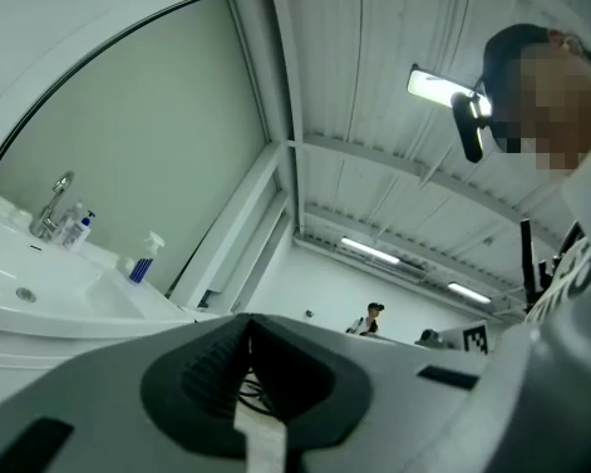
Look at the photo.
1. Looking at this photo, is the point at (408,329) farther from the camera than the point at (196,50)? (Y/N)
Y.
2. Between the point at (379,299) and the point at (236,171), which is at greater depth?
The point at (379,299).
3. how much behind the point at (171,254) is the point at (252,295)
189 centimeters.
